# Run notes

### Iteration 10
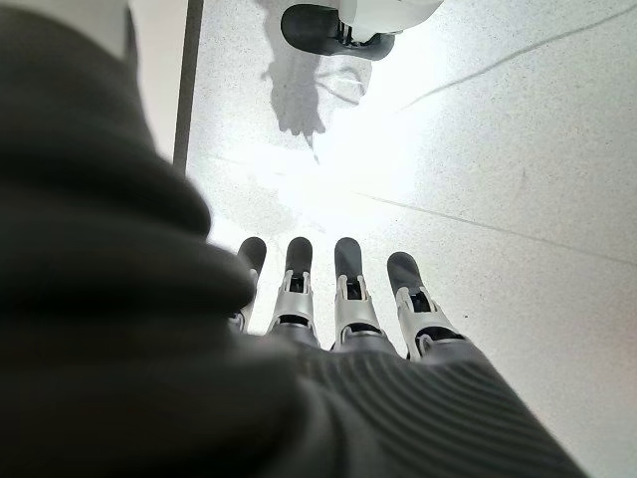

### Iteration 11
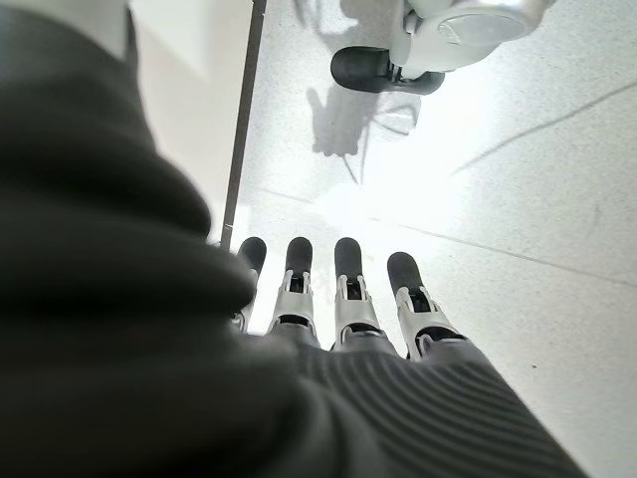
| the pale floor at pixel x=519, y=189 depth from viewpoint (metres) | 0.497 |
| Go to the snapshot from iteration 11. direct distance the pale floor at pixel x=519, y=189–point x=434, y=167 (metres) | 0.140 |
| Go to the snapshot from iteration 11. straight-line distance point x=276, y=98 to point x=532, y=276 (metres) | 0.561 |
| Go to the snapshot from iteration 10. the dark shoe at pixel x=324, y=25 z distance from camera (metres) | 0.460 |
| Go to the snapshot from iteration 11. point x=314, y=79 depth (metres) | 0.533 |
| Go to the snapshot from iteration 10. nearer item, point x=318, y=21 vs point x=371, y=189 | point x=318, y=21 |
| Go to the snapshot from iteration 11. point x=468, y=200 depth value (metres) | 0.519 |
